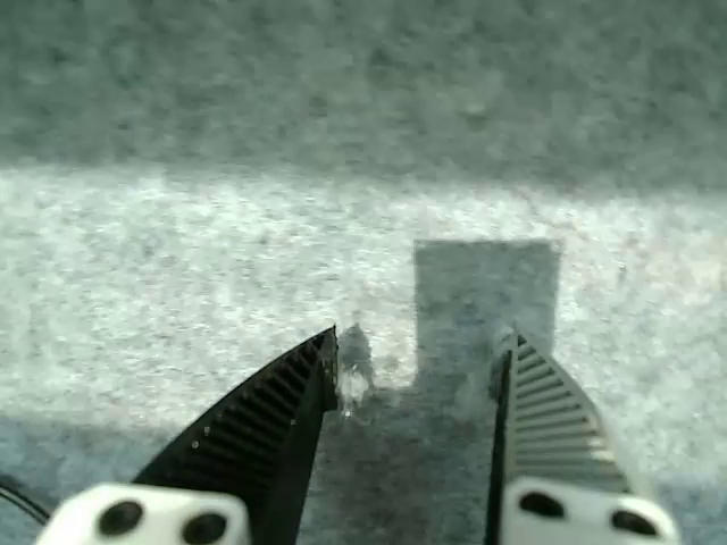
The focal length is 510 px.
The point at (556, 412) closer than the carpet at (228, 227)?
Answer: Yes.
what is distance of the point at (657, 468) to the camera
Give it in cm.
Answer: 15.5 centimetres.
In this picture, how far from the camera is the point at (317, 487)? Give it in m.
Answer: 0.161 metres.
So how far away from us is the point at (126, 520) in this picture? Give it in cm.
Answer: 7.3 centimetres.
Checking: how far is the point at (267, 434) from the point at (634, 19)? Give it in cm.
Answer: 11.3 centimetres.
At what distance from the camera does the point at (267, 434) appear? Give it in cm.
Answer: 9.5 centimetres.
